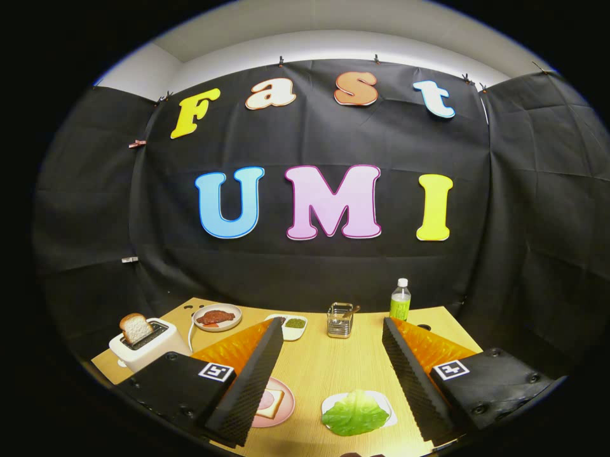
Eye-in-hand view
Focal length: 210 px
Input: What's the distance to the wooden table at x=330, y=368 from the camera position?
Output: 41.7 centimetres
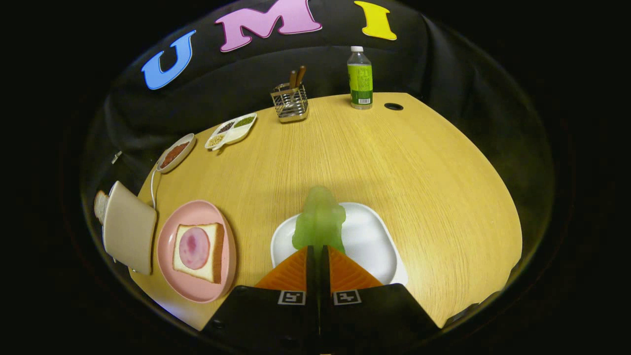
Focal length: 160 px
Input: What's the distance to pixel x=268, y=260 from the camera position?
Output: 17.5 centimetres
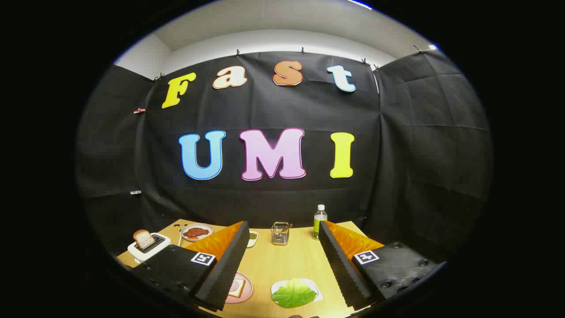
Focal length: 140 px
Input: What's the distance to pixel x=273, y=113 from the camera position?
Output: 79.0 centimetres
